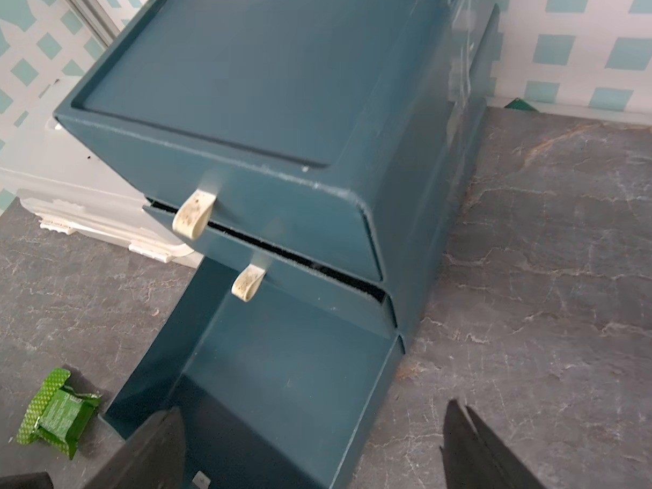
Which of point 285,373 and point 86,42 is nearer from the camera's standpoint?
point 285,373

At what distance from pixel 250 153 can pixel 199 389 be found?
27.0 centimetres

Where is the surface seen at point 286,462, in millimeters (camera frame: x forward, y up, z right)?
(291, -163, -32)

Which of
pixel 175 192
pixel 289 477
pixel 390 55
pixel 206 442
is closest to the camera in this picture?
pixel 390 55

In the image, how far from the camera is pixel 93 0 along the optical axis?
599 mm

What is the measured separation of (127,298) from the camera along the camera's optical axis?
412 mm

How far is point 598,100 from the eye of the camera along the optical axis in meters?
0.38

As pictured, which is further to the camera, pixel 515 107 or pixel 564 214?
pixel 515 107

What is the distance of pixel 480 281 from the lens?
31.9 centimetres

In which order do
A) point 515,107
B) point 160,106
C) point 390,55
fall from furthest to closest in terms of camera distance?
point 515,107, point 160,106, point 390,55

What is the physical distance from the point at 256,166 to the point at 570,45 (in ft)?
1.20

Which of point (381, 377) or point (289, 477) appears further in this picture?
point (289, 477)

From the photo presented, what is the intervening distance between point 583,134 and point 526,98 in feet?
0.27

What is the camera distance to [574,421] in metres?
0.26

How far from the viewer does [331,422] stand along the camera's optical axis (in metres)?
0.30

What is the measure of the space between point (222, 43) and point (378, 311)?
15.2 centimetres

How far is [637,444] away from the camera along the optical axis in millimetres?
249

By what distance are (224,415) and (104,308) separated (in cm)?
20.8

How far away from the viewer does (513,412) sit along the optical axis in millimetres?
272

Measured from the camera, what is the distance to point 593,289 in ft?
0.97

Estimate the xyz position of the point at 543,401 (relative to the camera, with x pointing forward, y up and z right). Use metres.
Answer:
(0.271, -0.105, 0.155)

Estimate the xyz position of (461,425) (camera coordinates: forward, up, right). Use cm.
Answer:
(8.9, -4.0, 3.2)

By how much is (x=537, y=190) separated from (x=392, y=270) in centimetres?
24.2
